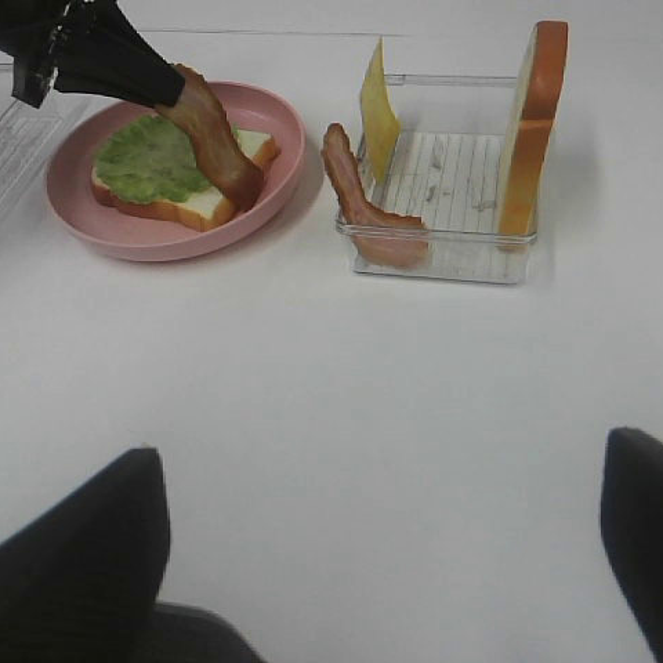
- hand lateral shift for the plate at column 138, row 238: 0.168 m to the left.
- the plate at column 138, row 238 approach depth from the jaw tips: 0.408 m.
